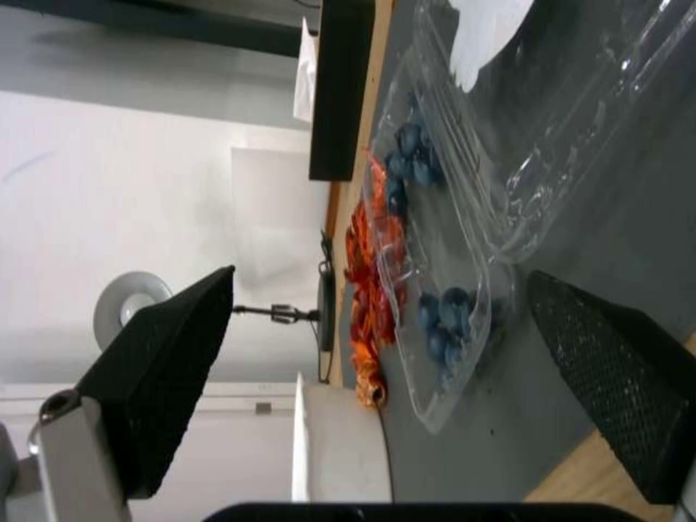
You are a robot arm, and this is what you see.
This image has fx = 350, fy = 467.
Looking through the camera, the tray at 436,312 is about 8.9 inches away.
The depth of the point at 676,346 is 3.1 inches.
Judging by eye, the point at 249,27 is 29.8 inches from the camera.
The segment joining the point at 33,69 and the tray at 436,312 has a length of 34.9 inches.
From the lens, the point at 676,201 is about 4.2 inches away.
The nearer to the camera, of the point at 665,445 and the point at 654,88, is the point at 665,445.
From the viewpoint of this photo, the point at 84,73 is 28.3 inches away.
